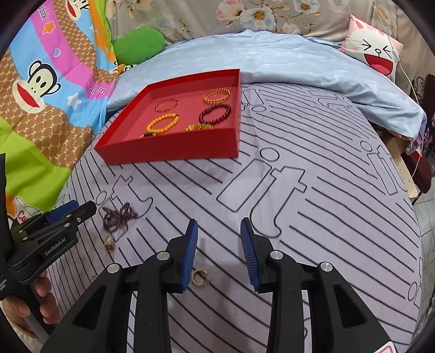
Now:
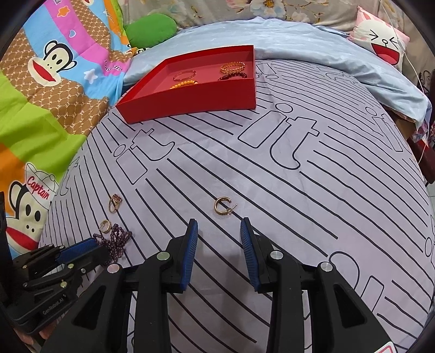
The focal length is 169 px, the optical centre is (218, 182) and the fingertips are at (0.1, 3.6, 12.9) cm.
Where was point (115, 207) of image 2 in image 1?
[109, 254]
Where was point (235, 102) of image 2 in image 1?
[215, 151]
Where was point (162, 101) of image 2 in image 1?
[138, 148]
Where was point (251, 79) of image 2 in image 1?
[232, 126]
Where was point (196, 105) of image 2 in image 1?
[175, 153]
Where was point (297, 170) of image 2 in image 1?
[277, 239]
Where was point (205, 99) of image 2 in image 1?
[185, 148]
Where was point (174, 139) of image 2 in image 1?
[152, 195]
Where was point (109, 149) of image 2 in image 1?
[92, 194]
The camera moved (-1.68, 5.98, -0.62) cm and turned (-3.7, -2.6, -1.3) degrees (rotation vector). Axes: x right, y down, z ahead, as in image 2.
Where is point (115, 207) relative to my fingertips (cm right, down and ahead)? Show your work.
In image 1: (109, 254)
Lens distortion: too large to triangulate
Depth by eye ≈ 18.3 cm
Right of the camera ≈ -12.9 cm
Down from the camera ≈ 3.1 cm
Offset = (right, down, depth) - fingertips = (-12.9, 3.1, 18.3) - (0.1, 3.6, 12.9) = (-13.0, -0.5, 5.4) cm
Between the fingers? no
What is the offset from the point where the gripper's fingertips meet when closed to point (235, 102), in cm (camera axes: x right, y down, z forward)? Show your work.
In image 1: (215, 151)
Lens distortion: too large to triangulate
Depth by eye ≈ 21.7 cm
Right of the camera ≈ 2.3 cm
Down from the camera ≈ -11.3 cm
Offset = (right, down, depth) - fingertips = (2.3, -11.3, 21.7) - (0.1, 3.6, 12.9) = (2.2, -14.9, 8.8) cm
Between the fingers? no
